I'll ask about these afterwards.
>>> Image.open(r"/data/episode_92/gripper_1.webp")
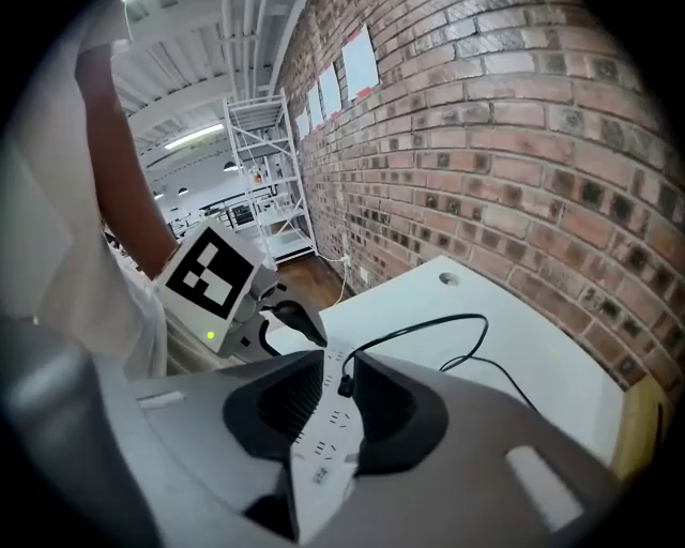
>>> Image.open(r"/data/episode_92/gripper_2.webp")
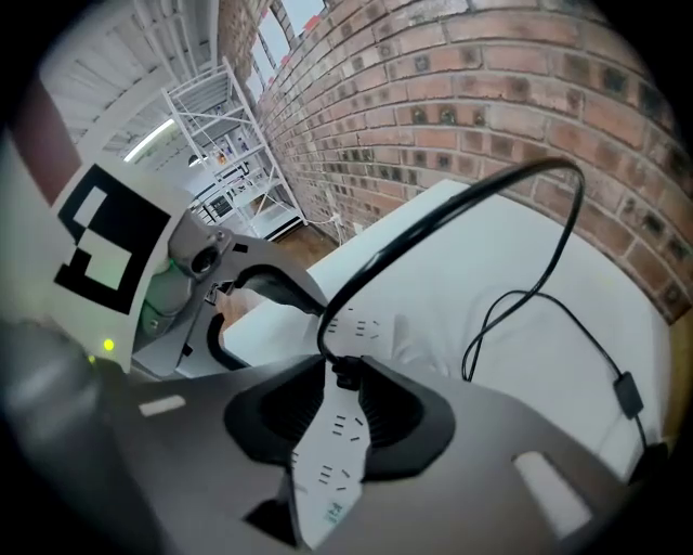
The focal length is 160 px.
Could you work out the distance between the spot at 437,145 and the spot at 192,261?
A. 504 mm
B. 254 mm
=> A
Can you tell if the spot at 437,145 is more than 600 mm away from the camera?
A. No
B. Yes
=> A
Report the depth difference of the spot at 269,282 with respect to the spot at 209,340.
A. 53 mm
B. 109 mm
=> A
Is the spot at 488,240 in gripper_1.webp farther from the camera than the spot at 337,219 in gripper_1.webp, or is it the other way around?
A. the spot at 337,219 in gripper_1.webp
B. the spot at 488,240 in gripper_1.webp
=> A
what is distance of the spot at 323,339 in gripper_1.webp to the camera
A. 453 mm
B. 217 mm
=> B
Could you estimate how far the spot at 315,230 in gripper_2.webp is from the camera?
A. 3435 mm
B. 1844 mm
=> B
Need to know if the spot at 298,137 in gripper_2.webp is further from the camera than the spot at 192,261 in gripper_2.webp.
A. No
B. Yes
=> B
